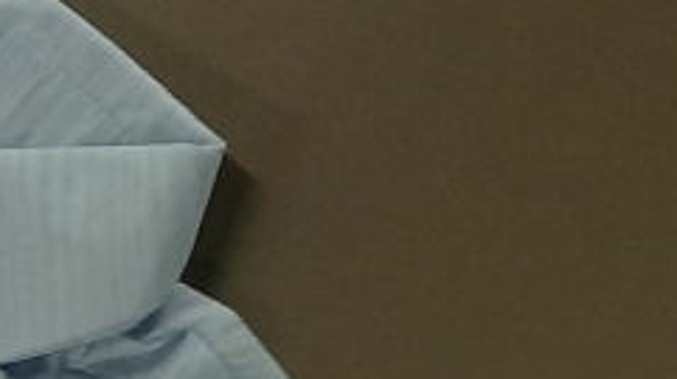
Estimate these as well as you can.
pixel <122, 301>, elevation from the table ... 0.0 centimetres
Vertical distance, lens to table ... 31.5 centimetres
